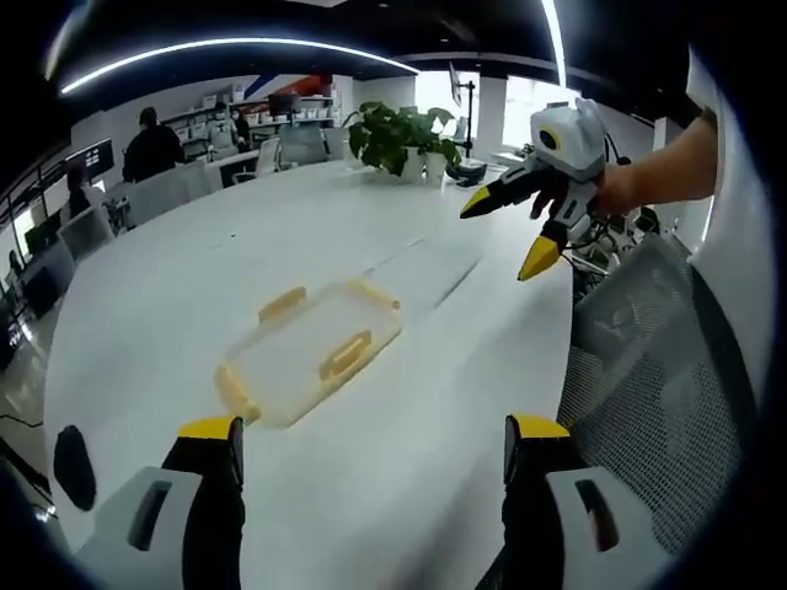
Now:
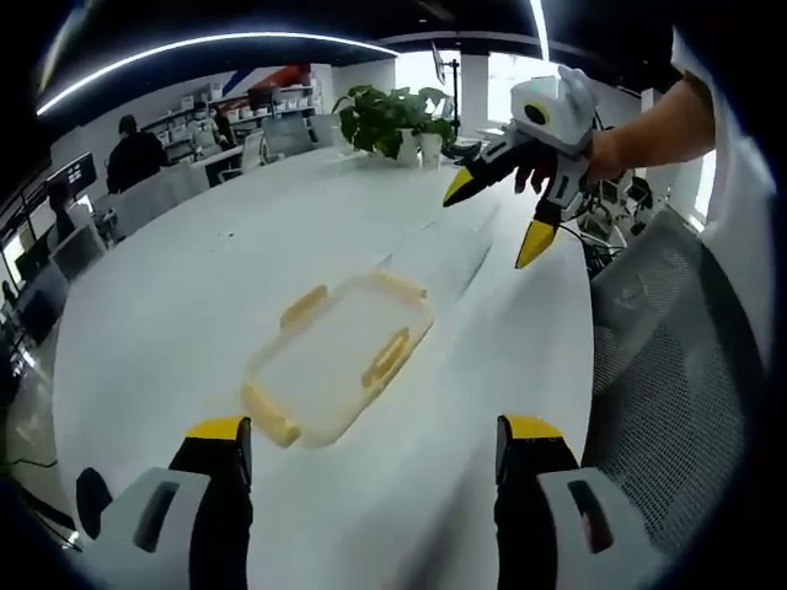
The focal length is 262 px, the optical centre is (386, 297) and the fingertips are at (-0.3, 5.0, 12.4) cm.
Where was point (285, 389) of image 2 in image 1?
[255, 375]
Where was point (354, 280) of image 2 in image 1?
[333, 286]
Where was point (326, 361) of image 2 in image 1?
[295, 355]
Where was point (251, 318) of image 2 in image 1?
[236, 312]
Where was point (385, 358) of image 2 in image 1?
[343, 355]
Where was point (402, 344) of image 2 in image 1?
[363, 346]
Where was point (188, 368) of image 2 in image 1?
[175, 350]
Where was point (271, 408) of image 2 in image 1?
[239, 389]
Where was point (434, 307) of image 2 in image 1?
[403, 318]
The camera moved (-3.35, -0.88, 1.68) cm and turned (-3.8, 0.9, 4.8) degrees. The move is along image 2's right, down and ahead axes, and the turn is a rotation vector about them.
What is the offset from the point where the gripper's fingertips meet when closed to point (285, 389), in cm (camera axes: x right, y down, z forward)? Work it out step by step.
Same point in image 1: (255, 375)
Lens distortion: too large to triangulate
Depth ≈ 20.0 cm
Right of the camera ≈ -8.6 cm
Down from the camera ≈ 7.7 cm
Offset = (right, down, depth) - fingertips = (-8.6, 7.7, 20.0) - (-0.3, 5.0, 12.4) = (-8.3, 2.7, 7.6) cm
Would the fingertips close on that exact spot? no
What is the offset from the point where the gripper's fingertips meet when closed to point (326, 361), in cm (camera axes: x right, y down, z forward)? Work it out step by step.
Same point in image 1: (295, 355)
Lens distortion: too large to triangulate
Depth ≈ 22.3 cm
Right of the camera ≈ -5.4 cm
Down from the camera ≈ 5.7 cm
Offset = (right, down, depth) - fingertips = (-5.4, 5.7, 22.3) - (-0.3, 5.0, 12.4) = (-5.1, 0.7, 9.9) cm
Would the fingertips close on that exact spot? no
